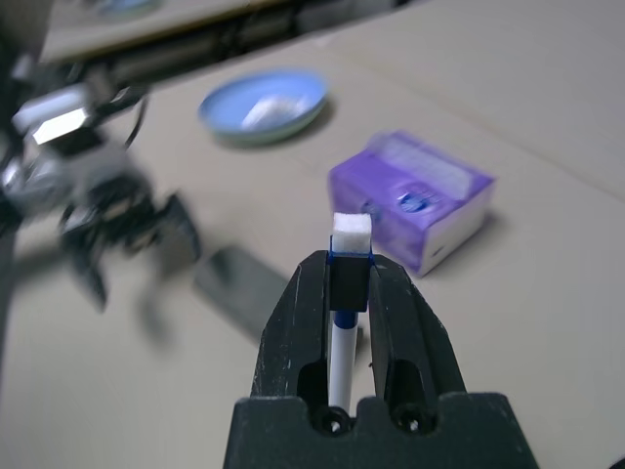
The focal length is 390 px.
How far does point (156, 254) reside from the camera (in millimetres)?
403

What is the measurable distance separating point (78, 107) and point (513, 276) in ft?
1.229

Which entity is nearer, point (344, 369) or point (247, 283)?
point (344, 369)

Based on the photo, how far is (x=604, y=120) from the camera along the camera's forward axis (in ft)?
1.596

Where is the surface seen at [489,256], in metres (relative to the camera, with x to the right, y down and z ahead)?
(0.169, 0.019, 0.357)

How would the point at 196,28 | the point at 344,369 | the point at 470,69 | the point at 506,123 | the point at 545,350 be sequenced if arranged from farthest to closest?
the point at 196,28 > the point at 470,69 > the point at 506,123 > the point at 545,350 > the point at 344,369

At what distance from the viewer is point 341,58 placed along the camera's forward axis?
71.7cm

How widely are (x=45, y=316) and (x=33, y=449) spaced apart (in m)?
0.125

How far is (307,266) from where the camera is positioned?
116 mm

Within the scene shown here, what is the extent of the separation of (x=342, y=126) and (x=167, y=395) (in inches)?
15.92

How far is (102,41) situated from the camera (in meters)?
1.021

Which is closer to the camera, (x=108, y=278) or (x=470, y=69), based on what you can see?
(x=108, y=278)

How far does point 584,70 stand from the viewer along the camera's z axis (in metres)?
0.583

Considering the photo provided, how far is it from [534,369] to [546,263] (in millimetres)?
109

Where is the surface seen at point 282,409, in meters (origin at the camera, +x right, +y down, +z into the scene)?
(-0.004, 0.029, 0.064)

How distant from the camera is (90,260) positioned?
30.3 centimetres

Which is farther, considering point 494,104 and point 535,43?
point 535,43

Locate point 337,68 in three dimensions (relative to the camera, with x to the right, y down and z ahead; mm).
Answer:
(52, -298, 683)

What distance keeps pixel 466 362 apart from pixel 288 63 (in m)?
0.625

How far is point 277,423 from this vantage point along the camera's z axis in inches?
2.44

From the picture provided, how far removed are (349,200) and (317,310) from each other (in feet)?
0.943

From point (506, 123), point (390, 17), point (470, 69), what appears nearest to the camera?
point (506, 123)

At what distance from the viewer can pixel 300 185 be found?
0.461m
